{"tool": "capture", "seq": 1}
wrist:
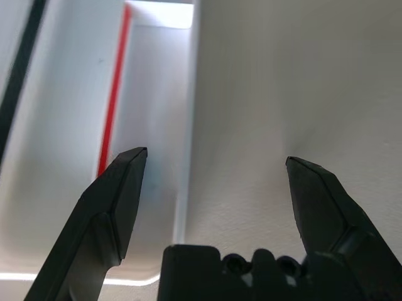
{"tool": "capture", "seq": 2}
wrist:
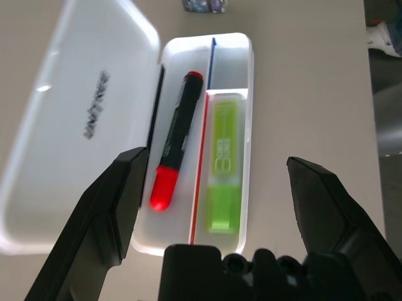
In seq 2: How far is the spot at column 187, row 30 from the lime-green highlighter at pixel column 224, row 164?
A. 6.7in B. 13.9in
A.
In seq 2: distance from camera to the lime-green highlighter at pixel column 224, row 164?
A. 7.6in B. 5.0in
A.
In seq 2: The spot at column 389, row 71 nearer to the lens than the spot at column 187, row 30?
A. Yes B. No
B.
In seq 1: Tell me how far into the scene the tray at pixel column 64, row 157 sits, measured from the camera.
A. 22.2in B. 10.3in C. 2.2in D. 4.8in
D.
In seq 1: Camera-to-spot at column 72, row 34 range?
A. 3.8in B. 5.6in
B.
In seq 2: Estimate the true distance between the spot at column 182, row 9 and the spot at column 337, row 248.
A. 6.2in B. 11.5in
B.
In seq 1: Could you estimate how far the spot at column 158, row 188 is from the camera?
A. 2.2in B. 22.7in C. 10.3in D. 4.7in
D.
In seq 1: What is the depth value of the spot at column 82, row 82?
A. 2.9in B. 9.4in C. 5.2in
C.
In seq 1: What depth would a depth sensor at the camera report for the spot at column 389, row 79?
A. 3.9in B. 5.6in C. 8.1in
B.
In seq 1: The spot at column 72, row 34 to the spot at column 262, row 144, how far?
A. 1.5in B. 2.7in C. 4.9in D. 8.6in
C.
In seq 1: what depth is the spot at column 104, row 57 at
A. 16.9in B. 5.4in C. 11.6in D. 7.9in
B.
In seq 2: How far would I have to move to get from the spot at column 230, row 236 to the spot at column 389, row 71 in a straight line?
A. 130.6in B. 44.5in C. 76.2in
B.
